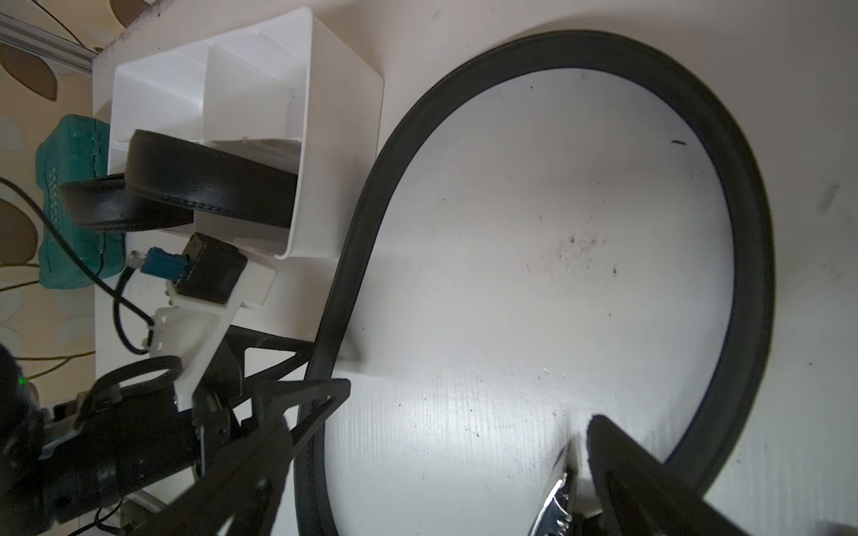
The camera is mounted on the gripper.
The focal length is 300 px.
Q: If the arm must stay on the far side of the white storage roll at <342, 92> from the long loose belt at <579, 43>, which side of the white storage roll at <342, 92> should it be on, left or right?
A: left
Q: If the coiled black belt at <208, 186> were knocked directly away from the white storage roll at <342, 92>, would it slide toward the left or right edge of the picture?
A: left
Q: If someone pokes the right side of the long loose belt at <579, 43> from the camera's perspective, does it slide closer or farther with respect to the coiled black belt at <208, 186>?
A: closer
